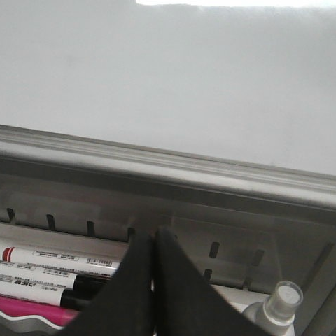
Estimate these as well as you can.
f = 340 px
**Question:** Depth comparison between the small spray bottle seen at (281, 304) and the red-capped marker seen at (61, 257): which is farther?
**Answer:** The red-capped marker

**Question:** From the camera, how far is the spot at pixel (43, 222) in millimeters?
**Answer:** 340 millimeters

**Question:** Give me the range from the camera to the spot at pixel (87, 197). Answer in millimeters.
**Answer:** 298 millimeters

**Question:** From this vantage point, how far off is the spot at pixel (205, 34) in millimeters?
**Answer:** 231 millimeters

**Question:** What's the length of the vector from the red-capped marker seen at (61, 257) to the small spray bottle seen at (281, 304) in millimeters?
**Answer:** 200 millimeters

